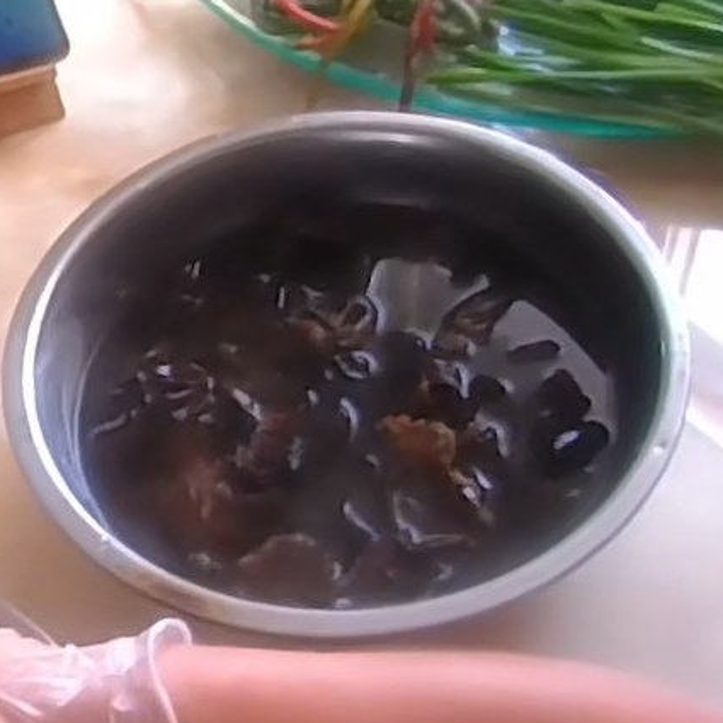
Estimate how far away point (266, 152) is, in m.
0.412
